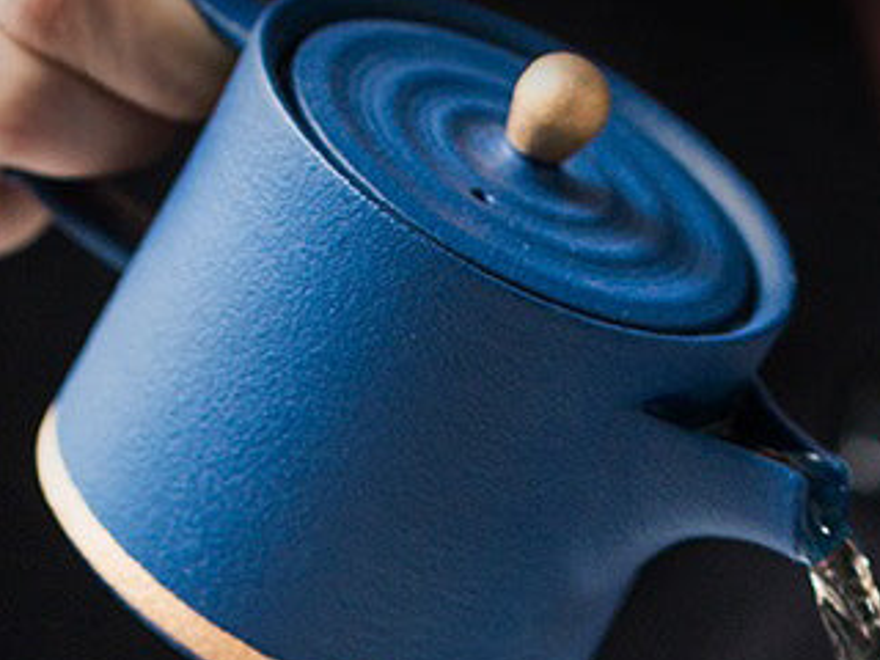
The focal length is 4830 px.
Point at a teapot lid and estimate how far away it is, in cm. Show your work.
Pixel: (534, 177)
Edges: (292, 50), (754, 287)
Size in the image = √((754 - 292)² + (287 - 50)²) = 519 px
Real size ≈ 6.4 cm
Depth = focal length × real size / size in the image = 4830 × 6.4 / 519 = 59.6 cm
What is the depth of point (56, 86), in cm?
63.9
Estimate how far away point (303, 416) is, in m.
0.574
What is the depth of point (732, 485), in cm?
58.8
